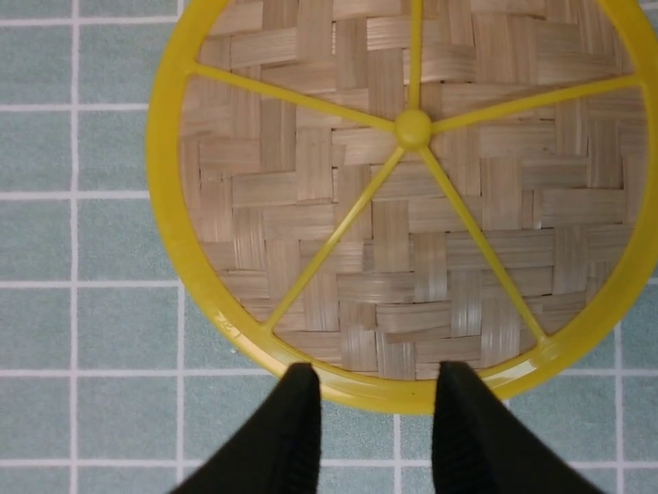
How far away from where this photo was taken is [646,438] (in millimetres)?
247

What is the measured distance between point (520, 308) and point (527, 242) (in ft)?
0.08

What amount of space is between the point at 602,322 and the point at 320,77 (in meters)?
0.15

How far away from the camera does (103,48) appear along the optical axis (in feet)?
0.91

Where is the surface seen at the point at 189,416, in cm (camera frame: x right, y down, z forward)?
(-5.9, 7.2, 26.4)

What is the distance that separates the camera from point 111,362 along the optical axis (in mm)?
269

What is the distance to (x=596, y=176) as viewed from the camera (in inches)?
9.37

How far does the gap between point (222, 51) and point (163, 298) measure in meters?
0.10

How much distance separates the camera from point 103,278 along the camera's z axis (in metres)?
0.27

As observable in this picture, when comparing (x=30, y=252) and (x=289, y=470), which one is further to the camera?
(x=30, y=252)

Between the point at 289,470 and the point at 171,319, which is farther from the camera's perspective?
the point at 171,319

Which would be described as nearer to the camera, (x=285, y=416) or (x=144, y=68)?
(x=285, y=416)

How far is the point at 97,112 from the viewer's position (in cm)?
27.7

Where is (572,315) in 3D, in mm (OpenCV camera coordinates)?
(95, 27, 236)

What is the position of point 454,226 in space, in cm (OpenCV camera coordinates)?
(4.8, -0.8, 23.5)

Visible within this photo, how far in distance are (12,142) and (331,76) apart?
14.4 centimetres

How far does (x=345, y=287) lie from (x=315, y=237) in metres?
0.02

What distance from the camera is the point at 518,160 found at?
235 millimetres

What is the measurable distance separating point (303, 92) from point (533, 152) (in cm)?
9.2

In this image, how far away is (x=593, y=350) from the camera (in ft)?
0.82

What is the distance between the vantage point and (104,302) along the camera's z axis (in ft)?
0.89
